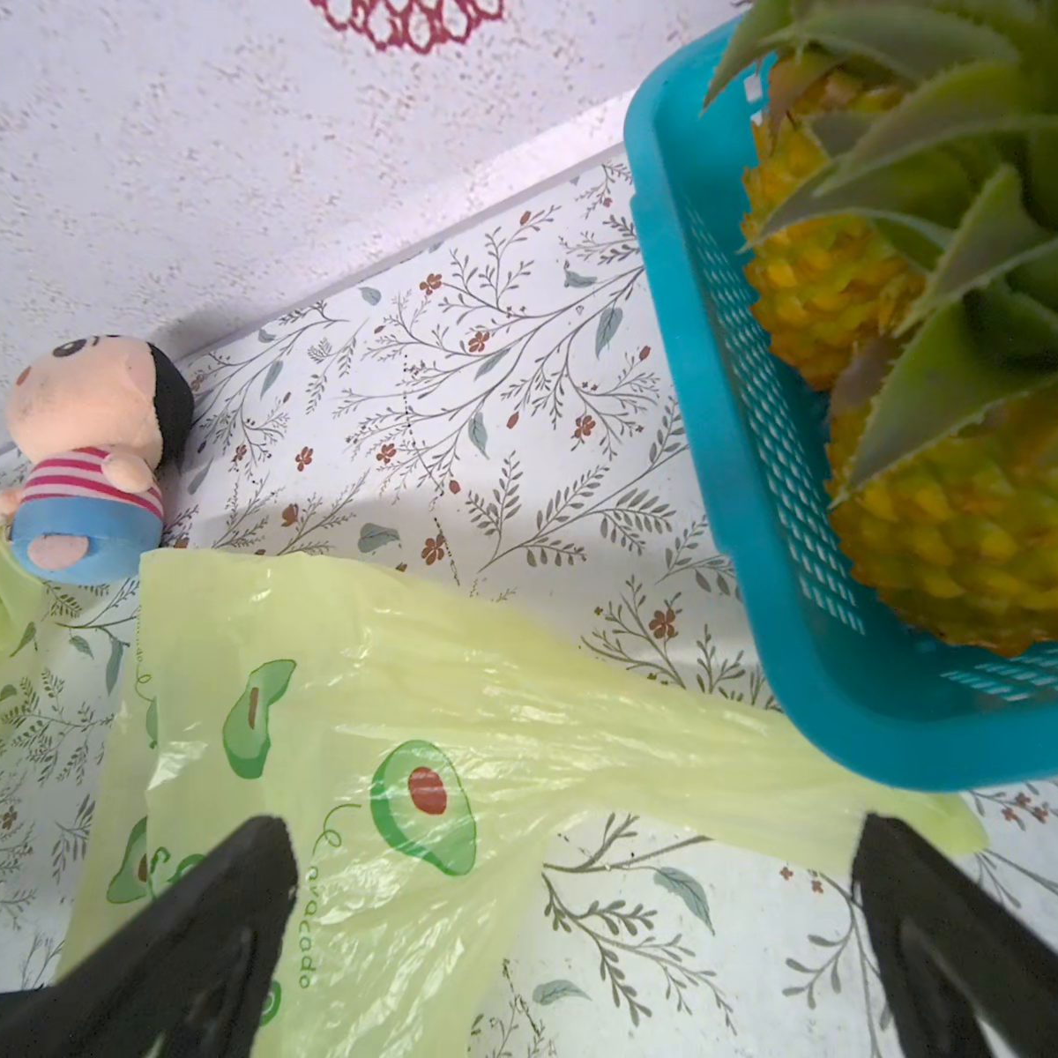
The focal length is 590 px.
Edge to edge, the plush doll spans 10.3 cm.
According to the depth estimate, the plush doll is 40.4 cm from the camera.
